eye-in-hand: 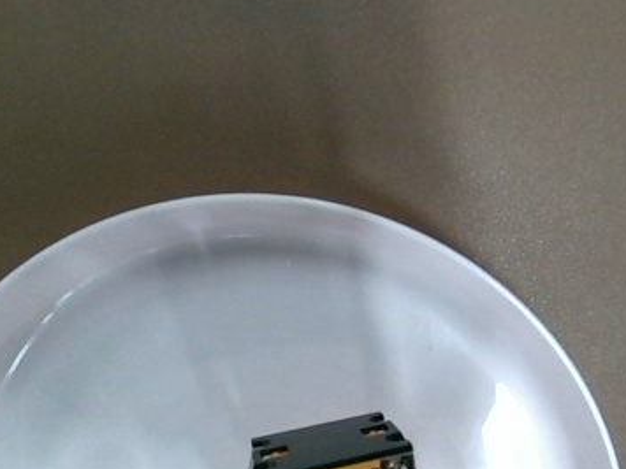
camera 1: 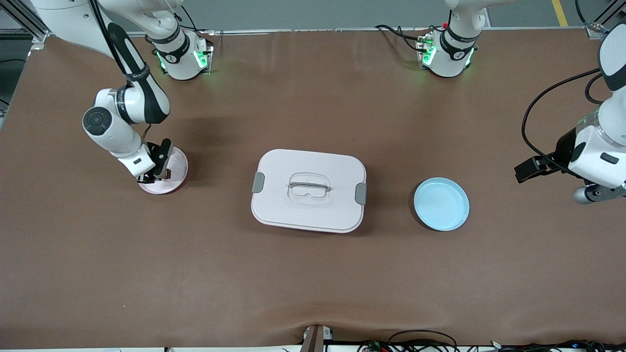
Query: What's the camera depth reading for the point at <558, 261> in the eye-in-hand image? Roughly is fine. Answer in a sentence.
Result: By my estimate, the point at <558, 261> in the eye-in-hand image is 17 cm from the camera.
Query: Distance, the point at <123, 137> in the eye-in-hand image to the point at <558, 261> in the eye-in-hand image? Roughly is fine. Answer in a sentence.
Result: The estimated distance from the point at <558, 261> in the eye-in-hand image to the point at <123, 137> in the eye-in-hand image is 11 cm.
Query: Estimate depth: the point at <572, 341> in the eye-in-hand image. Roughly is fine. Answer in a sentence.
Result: The range from the camera to the point at <572, 341> in the eye-in-hand image is 17 cm.
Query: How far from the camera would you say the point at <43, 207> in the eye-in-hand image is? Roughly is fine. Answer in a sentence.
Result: The camera sees the point at <43, 207> in the eye-in-hand image at a depth of 18 cm.
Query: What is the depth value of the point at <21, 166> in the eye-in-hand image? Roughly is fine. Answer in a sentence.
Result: The point at <21, 166> in the eye-in-hand image is at a depth of 18 cm.
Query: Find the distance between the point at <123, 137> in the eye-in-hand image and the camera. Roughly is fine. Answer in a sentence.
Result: The point at <123, 137> in the eye-in-hand image is at a depth of 18 cm.
